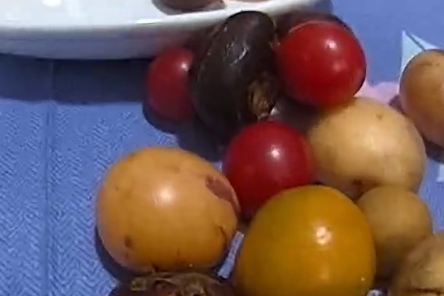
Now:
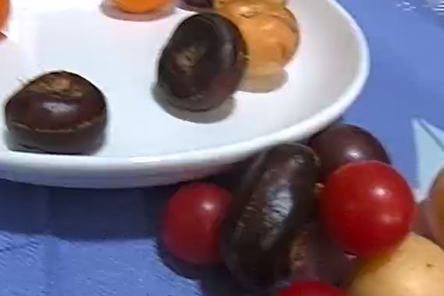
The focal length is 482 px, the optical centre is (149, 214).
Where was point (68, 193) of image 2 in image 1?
[70, 71]
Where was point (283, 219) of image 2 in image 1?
[238, 60]
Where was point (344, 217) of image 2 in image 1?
[297, 66]
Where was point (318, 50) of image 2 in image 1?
out of view
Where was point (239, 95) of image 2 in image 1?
[228, 0]
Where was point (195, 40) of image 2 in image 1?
out of view
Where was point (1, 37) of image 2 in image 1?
out of view
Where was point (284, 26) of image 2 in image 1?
out of view
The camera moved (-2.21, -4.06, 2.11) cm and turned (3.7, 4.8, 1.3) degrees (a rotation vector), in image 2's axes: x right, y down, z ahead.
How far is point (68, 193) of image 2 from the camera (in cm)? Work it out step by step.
In image 1: (70, 71)
Lens distortion: too large to triangulate
Estimated depth ≈ 18.1 cm
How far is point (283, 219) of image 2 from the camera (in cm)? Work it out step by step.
In image 1: (238, 60)
Lens distortion: too large to triangulate
Estimated depth ≈ 13.0 cm
